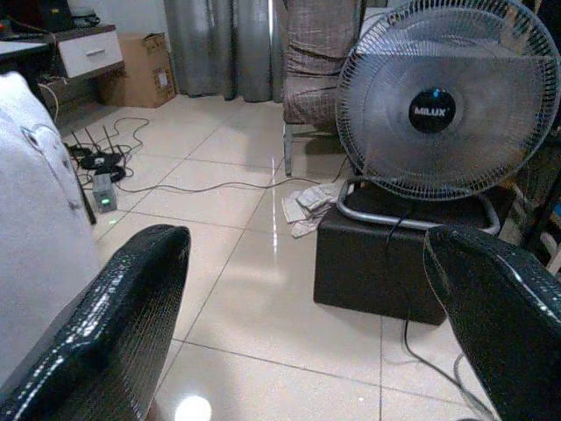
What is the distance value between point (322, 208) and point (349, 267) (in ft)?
1.340

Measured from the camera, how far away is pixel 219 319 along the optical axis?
1023mm

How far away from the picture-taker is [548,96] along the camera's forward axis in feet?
2.246

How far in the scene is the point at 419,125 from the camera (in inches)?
29.78

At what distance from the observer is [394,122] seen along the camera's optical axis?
31.00 inches

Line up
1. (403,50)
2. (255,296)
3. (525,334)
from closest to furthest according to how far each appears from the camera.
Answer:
(525,334) → (403,50) → (255,296)

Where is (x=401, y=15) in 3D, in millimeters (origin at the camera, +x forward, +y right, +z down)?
(728, 252, -403)

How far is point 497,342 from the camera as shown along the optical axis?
2.87 inches

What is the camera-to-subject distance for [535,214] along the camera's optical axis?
1077 mm

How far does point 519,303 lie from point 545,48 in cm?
81.7

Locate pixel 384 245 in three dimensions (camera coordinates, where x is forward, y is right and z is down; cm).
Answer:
(87.1, 25.7, 8.7)

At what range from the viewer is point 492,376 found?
0.076m

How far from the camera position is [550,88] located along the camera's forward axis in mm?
680

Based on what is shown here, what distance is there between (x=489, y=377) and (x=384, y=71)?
2.585 feet

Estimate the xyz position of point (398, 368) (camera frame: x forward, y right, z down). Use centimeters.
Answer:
(89.2, 29.8, 40.0)

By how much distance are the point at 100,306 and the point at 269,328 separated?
98.5cm

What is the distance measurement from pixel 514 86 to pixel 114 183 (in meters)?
1.557

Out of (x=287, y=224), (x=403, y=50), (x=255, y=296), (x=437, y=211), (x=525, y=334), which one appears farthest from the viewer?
(x=287, y=224)

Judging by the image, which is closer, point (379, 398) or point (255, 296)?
point (379, 398)

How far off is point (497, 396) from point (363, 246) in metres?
0.835

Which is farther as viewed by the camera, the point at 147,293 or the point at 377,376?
the point at 377,376

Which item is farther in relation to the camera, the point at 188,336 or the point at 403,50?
the point at 188,336

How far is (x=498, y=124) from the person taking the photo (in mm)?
721
